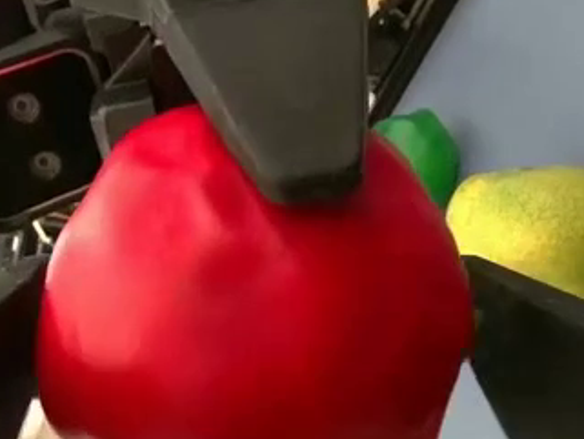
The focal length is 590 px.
point x=477, y=70–the red fruit at x=251, y=328 distance (centimetres): 41.3
distance camera to point x=477, y=425 (centimetres): 38.1
point x=406, y=274 or point x=415, y=40 nearer camera: point x=406, y=274
